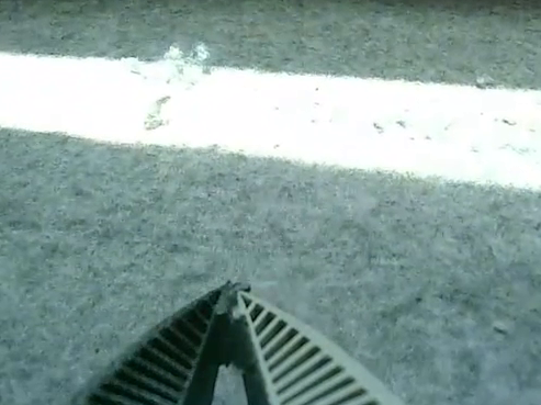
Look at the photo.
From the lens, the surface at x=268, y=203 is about 23.4 centimeters away.
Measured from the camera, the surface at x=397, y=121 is 27.2 centimeters away.
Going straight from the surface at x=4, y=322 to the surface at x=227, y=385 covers 9.2 centimeters.
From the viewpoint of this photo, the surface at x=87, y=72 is 28.5 centimeters away.
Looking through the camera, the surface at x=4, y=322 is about 19.2 centimeters away.
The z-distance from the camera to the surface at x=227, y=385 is 18.1 centimeters.
